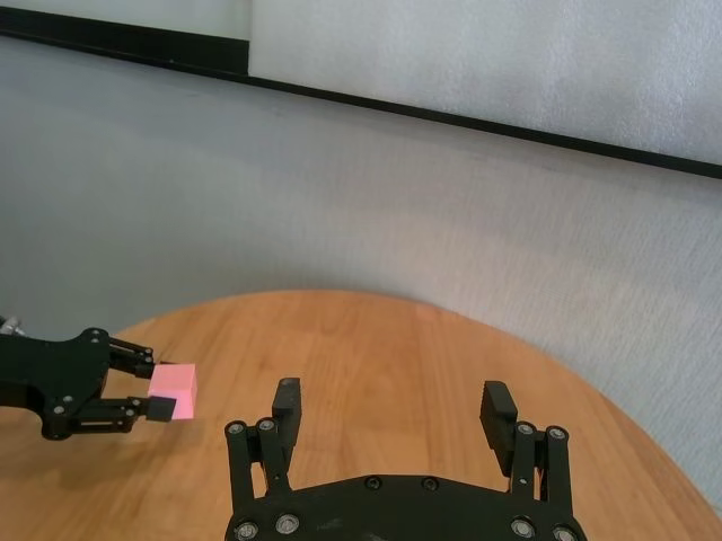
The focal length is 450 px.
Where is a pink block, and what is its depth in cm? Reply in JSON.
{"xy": [174, 380], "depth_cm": 33.8}
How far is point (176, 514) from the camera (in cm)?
30.6
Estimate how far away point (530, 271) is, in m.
0.527
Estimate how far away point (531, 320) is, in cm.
54.7
